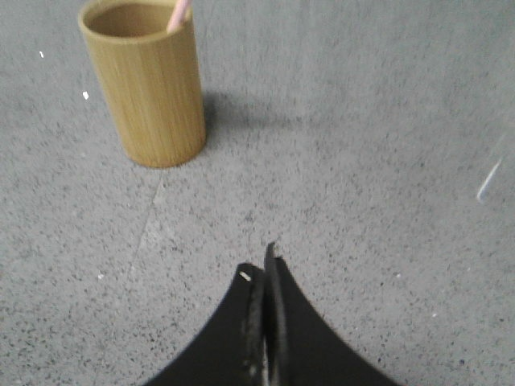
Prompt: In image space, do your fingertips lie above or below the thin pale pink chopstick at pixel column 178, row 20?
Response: Below

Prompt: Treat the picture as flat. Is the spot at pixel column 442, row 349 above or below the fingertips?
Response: Below

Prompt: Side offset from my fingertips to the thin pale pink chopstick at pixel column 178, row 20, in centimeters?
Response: Left: 5.8 cm

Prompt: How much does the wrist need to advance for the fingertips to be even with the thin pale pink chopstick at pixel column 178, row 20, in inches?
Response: About 8.0 in

